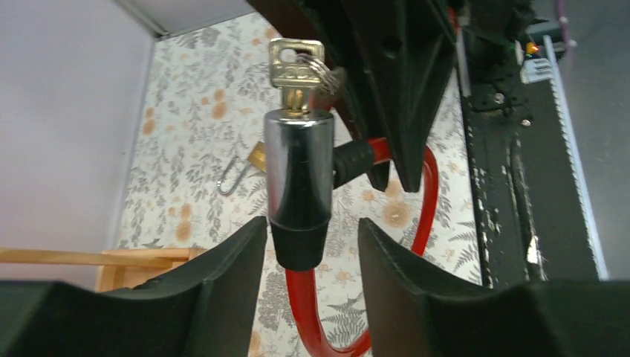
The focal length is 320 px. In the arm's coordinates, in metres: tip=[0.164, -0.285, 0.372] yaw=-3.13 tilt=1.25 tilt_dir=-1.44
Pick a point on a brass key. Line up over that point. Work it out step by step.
Brass key: at (296, 67)
Going straight down, the gripper lands at: (311, 222)
Offset right in the picture ≈ 0.018 m (as if seen from straight overhead; perspective puts the point's pixel left of the landing spot)
Offset up in the picture ≈ 0.034 m
Picture right, in the arm's axes = (cos(yaw), sin(yaw)) = (cos(-3.13), sin(-3.13)) = (-1.000, -0.012)
Picture up, in the arm's axes = (-sin(yaw), cos(yaw)) = (0.012, -1.000)
Move = offset right × picture right + offset up × picture up = 0.018 × (-1.000, -0.012) + 0.034 × (0.012, -1.000) = (-0.018, -0.034) m
New position = tip + move = (0.164, -0.285) + (-0.018, -0.034) = (0.146, -0.319) m
Distance to move = √((-0.018)² + (-0.034)²) = 0.038 m
Lined up before moving (within 0.02 m)? 0.038 ≥ 0.02, so no
